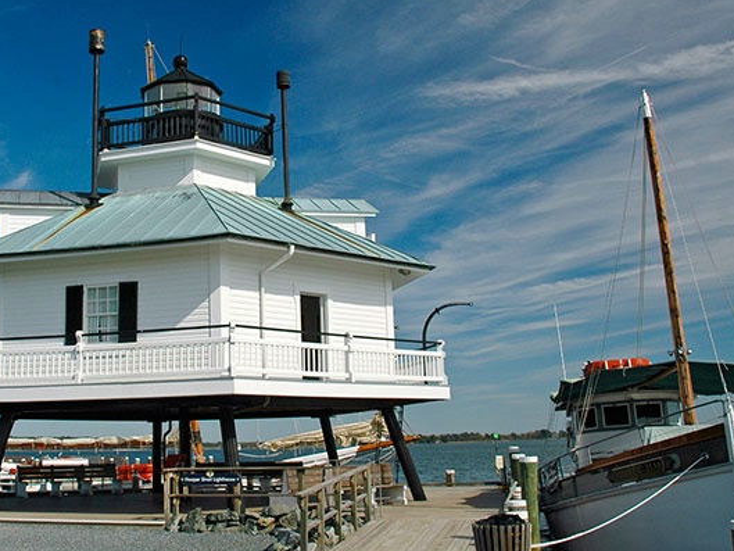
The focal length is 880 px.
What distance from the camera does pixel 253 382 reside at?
1798 centimetres

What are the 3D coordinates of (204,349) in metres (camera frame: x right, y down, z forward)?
(-3.41, 1.54, 18.27)

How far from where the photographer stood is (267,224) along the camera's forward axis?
21.4m

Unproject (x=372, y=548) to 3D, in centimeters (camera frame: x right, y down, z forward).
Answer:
(9, 441, 1412)

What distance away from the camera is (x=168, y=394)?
17913mm

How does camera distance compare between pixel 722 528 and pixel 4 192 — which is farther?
pixel 4 192

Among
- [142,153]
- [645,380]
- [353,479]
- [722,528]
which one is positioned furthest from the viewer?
[142,153]

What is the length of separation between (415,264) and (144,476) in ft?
59.7

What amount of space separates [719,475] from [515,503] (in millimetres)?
3764

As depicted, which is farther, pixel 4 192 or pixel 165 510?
pixel 4 192

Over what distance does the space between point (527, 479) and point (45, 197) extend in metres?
18.3

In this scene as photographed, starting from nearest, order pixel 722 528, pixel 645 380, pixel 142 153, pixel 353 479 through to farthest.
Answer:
pixel 722 528, pixel 353 479, pixel 645 380, pixel 142 153

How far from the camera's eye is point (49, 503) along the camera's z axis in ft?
73.8

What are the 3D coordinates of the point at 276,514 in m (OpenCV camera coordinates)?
(-1.85, 4.89, 17.86)

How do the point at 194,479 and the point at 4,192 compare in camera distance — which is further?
the point at 4,192

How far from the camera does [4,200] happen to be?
24.8m

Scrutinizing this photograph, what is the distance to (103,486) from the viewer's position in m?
26.9

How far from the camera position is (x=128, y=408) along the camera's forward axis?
2017cm

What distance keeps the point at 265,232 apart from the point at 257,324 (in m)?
2.13

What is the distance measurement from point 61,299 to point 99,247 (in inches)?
78.1

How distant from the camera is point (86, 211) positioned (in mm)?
23177

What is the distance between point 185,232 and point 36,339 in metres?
4.54

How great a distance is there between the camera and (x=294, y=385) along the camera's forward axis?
739 inches
